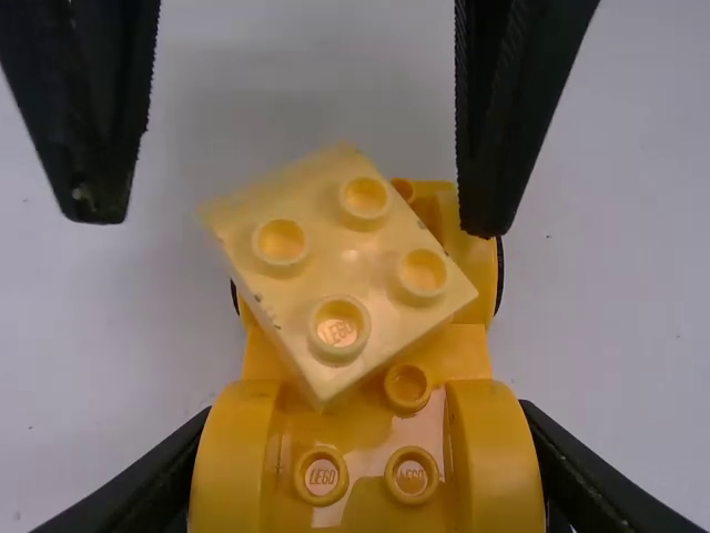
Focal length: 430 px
The horizontal offset in the image from the tool tip to the pale yellow plastic block at pixel column 344, row 277 is 0.004 metres to the left.
In the camera picture, the vertical way to aim at the pale yellow plastic block at pixel column 344, row 277 is up.
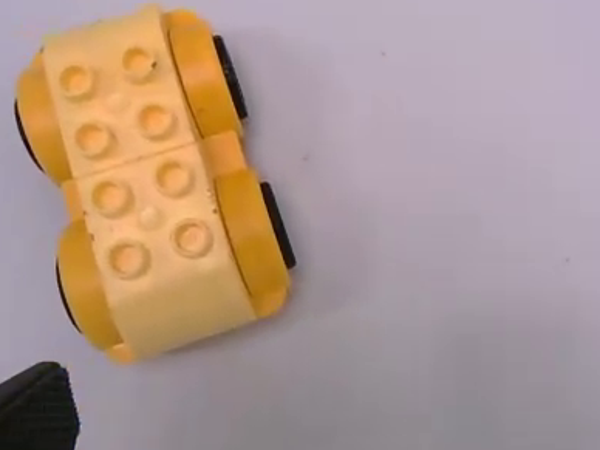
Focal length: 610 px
The horizontal offset in the image from the tool tip to the yellow lego block at pixel column 173, row 248 is 0.046 metres to the left.
